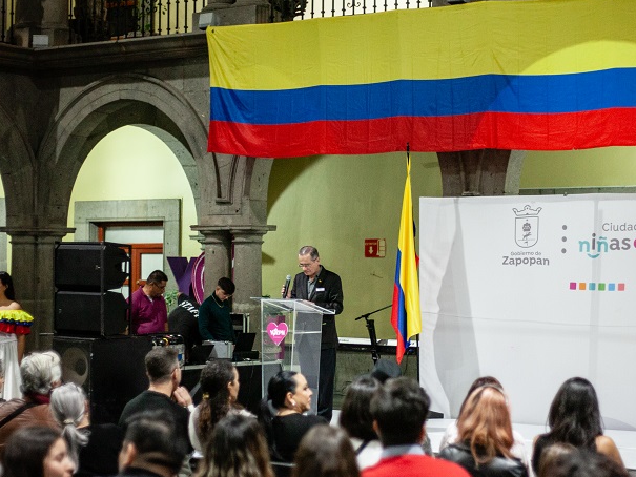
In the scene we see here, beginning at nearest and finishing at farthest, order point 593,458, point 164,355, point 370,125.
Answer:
point 593,458 → point 164,355 → point 370,125

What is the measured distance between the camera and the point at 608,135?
341 inches

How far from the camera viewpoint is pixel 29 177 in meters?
12.6

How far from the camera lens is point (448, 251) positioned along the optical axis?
9.18 m

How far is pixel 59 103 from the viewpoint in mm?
12609

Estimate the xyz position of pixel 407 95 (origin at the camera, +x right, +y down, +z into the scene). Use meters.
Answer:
(0.76, -1.22, 9.63)

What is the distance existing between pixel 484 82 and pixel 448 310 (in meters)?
1.88

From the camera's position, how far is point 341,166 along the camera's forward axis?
13.5 metres

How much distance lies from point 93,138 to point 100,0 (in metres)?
1.50

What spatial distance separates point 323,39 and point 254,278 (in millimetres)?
2650

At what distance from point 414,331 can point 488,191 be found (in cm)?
158

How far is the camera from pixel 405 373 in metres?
11.3

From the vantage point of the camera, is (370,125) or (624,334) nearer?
(624,334)

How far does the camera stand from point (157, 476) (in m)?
3.19

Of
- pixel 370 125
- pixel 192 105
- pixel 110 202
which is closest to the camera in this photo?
pixel 370 125

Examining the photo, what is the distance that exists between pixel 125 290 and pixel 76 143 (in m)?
3.67

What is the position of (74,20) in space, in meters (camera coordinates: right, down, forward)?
(-2.70, -2.41, 12.83)

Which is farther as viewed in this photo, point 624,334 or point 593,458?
point 624,334

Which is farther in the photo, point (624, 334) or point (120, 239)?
point (120, 239)

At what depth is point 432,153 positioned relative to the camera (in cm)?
1290

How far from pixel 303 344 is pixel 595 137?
2.78 m

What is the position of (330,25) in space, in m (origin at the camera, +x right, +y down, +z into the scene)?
(0.11, -1.88, 10.07)

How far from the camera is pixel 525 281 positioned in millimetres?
8787
